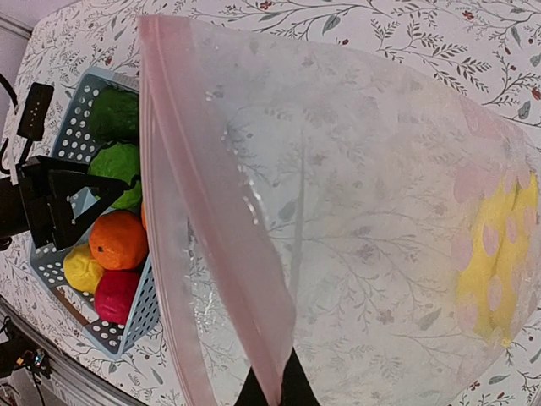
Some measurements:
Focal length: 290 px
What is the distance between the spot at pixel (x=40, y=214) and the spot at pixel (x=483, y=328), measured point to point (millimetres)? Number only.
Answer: 458
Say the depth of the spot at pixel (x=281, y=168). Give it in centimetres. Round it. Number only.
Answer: 31
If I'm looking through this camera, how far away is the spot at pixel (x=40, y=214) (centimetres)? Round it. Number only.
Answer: 19
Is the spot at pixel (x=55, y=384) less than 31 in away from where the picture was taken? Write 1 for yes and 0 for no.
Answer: 1
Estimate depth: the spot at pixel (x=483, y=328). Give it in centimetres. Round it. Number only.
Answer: 24
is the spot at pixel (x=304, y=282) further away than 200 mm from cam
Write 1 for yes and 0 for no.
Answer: 1
